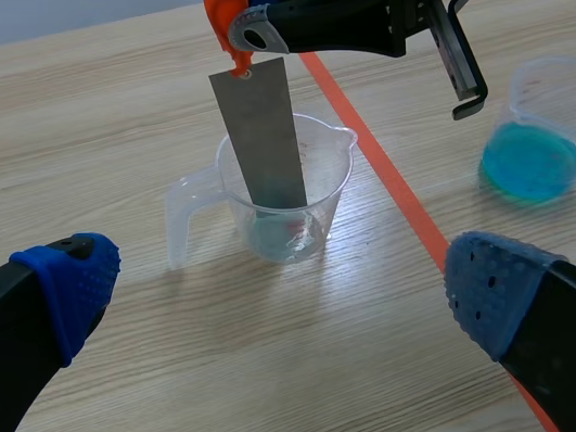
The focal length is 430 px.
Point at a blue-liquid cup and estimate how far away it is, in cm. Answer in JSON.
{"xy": [538, 148], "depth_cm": 32.5}
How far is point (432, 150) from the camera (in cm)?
40.8
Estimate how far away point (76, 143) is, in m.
0.435
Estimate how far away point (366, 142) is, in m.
0.416
